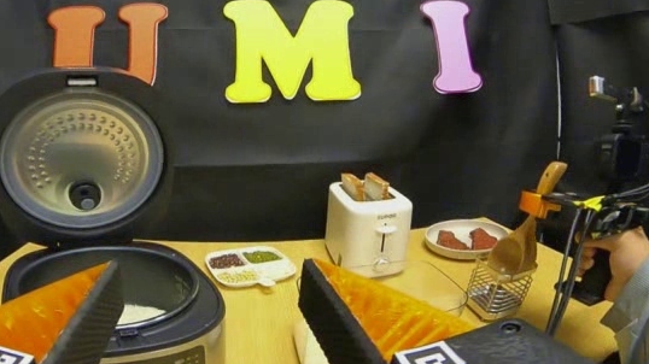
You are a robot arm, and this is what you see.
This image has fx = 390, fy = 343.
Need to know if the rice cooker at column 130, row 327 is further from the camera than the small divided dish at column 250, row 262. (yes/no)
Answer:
no
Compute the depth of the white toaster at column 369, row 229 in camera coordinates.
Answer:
~628 millimeters
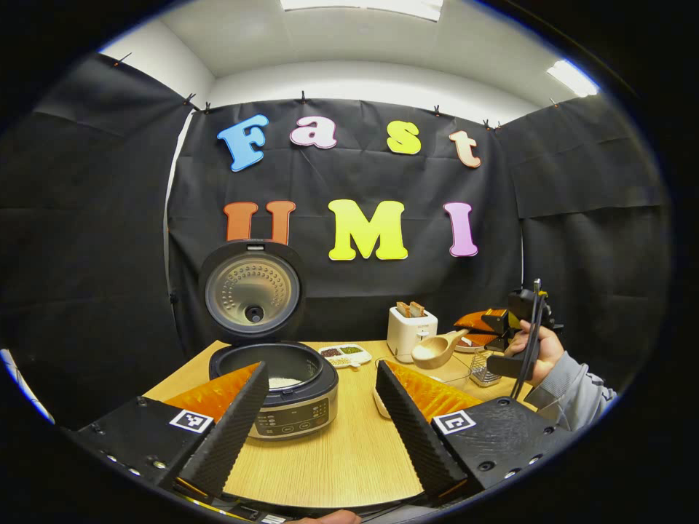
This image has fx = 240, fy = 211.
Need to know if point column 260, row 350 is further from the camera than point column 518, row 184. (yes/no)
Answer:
no
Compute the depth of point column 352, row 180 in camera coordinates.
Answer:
~952 millimeters
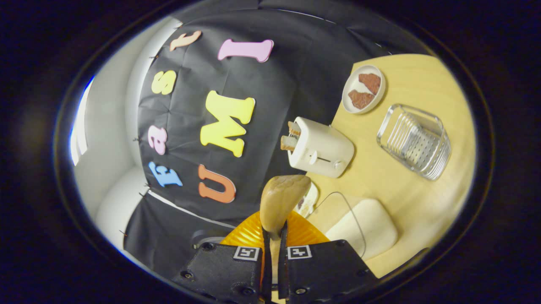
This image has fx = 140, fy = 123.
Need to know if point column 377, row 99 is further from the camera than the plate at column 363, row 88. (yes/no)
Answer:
no
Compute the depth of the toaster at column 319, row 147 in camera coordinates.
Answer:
~326 millimeters
